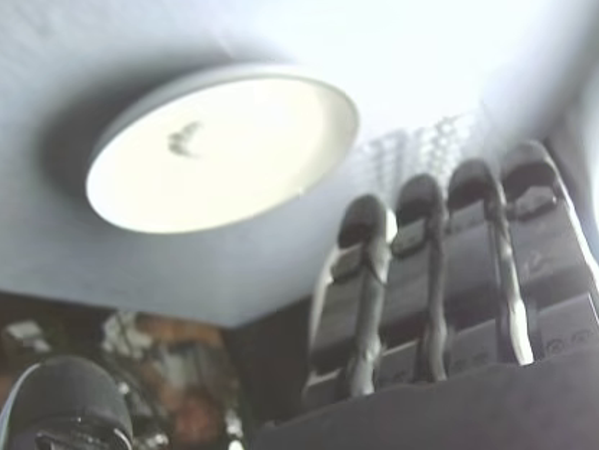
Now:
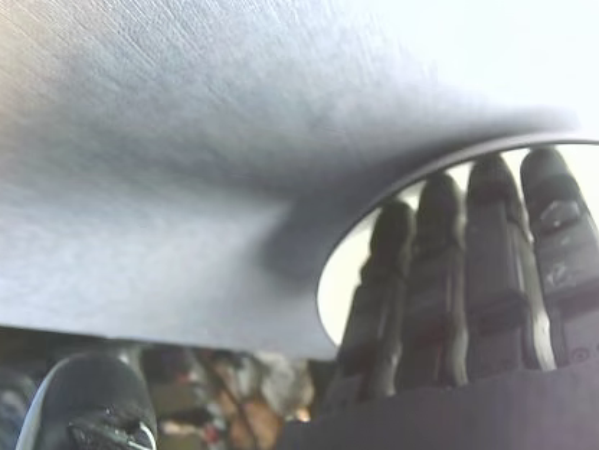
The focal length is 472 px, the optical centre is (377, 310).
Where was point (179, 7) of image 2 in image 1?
out of view
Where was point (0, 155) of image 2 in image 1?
out of view
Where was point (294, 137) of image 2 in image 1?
[47, 57]
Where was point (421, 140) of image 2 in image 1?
[149, 53]
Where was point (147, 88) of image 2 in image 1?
out of view
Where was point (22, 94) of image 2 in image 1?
out of view
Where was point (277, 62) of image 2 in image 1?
[5, 0]
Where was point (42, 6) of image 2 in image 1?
out of view
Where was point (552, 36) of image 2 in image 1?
out of view
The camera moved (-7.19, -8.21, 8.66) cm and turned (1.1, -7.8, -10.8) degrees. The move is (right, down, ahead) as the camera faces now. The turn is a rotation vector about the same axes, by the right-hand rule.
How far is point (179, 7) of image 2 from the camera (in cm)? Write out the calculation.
Match in image 1: out of view, so can't triangulate
Depth ≈ 9.6 cm
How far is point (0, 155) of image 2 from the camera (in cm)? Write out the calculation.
Match in image 1: out of view, so can't triangulate
Depth ≈ 12.8 cm
